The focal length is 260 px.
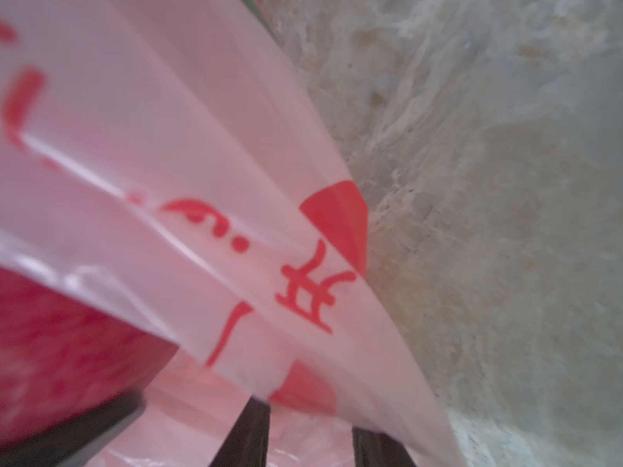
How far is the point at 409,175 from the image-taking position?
0.088 meters

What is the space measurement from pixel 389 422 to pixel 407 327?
1.18 inches

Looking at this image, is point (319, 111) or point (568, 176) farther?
point (319, 111)

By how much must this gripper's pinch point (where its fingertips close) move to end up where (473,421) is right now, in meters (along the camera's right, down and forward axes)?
(0.059, 0.009, 0.000)

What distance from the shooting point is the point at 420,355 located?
3.79 inches

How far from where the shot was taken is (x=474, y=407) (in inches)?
3.62

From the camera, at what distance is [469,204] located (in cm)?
8.3

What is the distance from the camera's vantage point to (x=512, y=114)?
76mm

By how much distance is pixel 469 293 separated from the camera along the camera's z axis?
0.087m

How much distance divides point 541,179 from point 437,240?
0.032 metres

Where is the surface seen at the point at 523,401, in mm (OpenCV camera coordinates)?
(72, 53, 86)

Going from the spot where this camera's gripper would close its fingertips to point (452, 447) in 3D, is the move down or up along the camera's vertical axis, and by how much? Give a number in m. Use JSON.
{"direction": "down", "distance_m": 0.022}

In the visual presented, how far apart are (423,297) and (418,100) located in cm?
6.1

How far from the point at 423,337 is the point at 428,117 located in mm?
71

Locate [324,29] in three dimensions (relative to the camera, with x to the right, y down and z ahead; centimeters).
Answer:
(0.4, -6.3, 9.1)

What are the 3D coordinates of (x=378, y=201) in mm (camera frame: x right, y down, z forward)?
(24, -10, 93)

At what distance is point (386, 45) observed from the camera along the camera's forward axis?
8.5 centimetres

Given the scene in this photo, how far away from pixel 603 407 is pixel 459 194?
7.5cm

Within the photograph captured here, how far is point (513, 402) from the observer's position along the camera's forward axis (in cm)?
8.7

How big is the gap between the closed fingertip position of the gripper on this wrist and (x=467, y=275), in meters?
0.066

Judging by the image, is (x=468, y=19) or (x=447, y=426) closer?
(x=468, y=19)

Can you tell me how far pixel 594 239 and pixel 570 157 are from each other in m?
0.023

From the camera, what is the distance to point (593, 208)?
0.072m

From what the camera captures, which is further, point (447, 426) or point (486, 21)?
point (447, 426)
